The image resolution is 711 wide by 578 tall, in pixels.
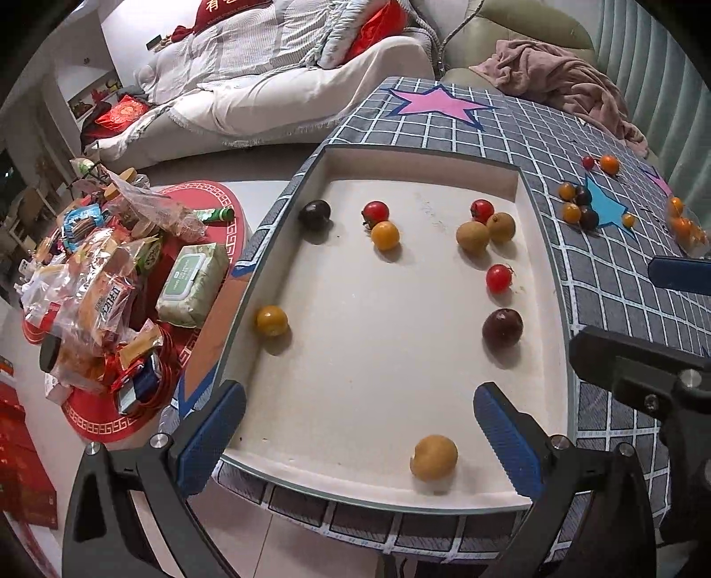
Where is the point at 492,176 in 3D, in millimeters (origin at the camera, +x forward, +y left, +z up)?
(234, -136, 130)

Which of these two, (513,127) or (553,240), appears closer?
(553,240)

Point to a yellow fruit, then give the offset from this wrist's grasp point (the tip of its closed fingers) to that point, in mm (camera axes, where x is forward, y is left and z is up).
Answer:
(433,456), offset (-9, -39, -43)

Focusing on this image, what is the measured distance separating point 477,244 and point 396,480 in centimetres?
17.4

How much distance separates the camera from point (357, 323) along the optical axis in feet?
0.61

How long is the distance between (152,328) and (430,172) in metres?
0.46

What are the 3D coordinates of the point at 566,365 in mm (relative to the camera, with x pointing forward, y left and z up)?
(128, -125, -37)

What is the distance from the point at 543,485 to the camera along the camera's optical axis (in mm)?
49

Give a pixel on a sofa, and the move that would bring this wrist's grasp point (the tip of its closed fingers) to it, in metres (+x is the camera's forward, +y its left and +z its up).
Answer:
[266, 89], offset (0.712, 0.387, 0.936)

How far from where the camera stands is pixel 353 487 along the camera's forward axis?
0.425ft

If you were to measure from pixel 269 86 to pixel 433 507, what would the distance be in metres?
1.31

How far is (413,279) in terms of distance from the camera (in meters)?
0.20

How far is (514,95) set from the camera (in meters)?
0.60

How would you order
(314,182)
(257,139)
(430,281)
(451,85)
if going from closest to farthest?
(430,281) < (314,182) < (451,85) < (257,139)

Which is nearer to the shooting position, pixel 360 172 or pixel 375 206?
pixel 375 206

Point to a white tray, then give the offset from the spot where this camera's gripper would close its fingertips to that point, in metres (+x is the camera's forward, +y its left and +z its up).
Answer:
(400,387), offset (0.031, -0.026, -0.016)

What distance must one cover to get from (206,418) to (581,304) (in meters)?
0.26

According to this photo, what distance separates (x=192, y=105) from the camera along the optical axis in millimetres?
954

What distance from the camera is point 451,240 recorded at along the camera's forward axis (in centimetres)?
21.4

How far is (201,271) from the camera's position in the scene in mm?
404
